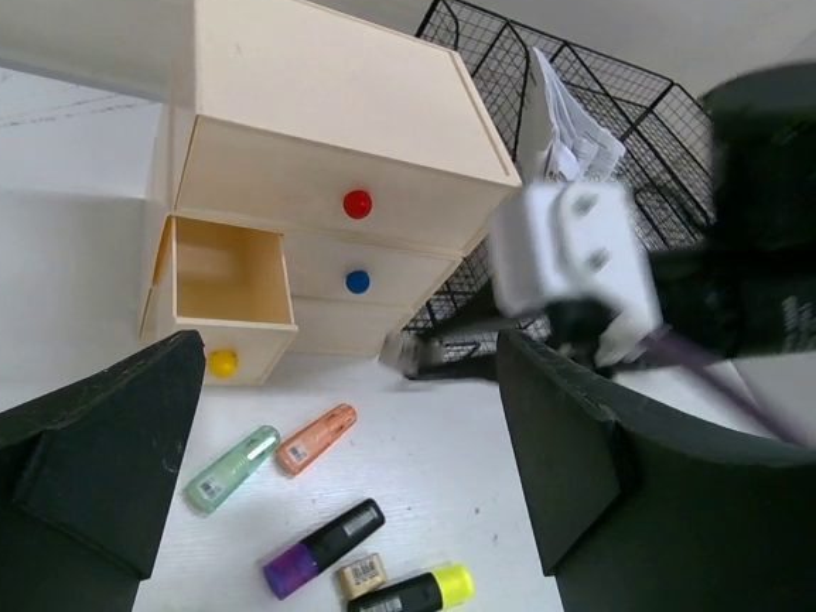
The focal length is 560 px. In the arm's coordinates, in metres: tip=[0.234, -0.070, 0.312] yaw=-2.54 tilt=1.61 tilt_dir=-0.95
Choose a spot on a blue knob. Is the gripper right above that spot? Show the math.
Blue knob: at (358, 279)
Where the gripper would land: (164, 591)
Offset right in the image ≈ 0.082 m
Offset up in the image ≈ 0.203 m
Image right, in the arm's axes = (cos(yaw), sin(yaw)) = (cos(-2.54), sin(-2.54)) = (-0.824, -0.566)
Image up, in the arm's axes = (-sin(yaw), cos(yaw)) = (0.566, -0.824)
Move = offset right × image right + offset up × image up = 0.082 × (-0.824, -0.566) + 0.203 × (0.566, -0.824) = (0.047, -0.214) m
Target = tip + move = (0.234, -0.070) + (0.047, -0.214) = (0.281, -0.284) m
Length of the move = √(0.047² + (-0.214)²) = 0.219 m
Lined up (within 0.02 m)? 0.219 ≥ 0.02, so no
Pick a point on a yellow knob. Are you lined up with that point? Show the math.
Yellow knob: at (224, 361)
Where the gripper would land: (164, 591)
Offset right in the image ≈ -0.006 m (as if seen from straight overhead; perspective puts the point's pixel right of the landing spot)
Offset up in the image ≈ 0.104 m
Image right, in the arm's axes = (cos(yaw), sin(yaw)) = (cos(-2.54), sin(-2.54)) = (-0.824, -0.566)
Image up, in the arm's axes = (-sin(yaw), cos(yaw)) = (0.566, -0.824)
Move = offset right × image right + offset up × image up = -0.006 × (-0.824, -0.566) + 0.104 × (0.566, -0.824) = (0.064, -0.082) m
Target = tip + move = (0.234, -0.070) + (0.064, -0.082) = (0.298, -0.152) m
Length of the move = √(0.064² + (-0.082)²) = 0.104 m
Lined up (within 0.02 m)? 0.104 ≥ 0.02, so no
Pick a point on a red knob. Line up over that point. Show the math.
Red knob: at (358, 202)
Where the gripper would land: (164, 591)
Offset right in the image ≈ 0.047 m
Offset up in the image ≈ 0.191 m
Image right, in the arm's axes = (cos(yaw), sin(yaw)) = (cos(-2.54), sin(-2.54)) = (-0.824, -0.566)
Image up, in the arm's axes = (-sin(yaw), cos(yaw)) = (0.566, -0.824)
Move = offset right × image right + offset up × image up = 0.047 × (-0.824, -0.566) + 0.191 × (0.566, -0.824) = (0.069, -0.184) m
Target = tip + move = (0.234, -0.070) + (0.069, -0.184) = (0.303, -0.254) m
Length of the move = √(0.069² + (-0.184)²) = 0.197 m
Already lined up (within 0.02 m)? 0.197 ≥ 0.02, so no
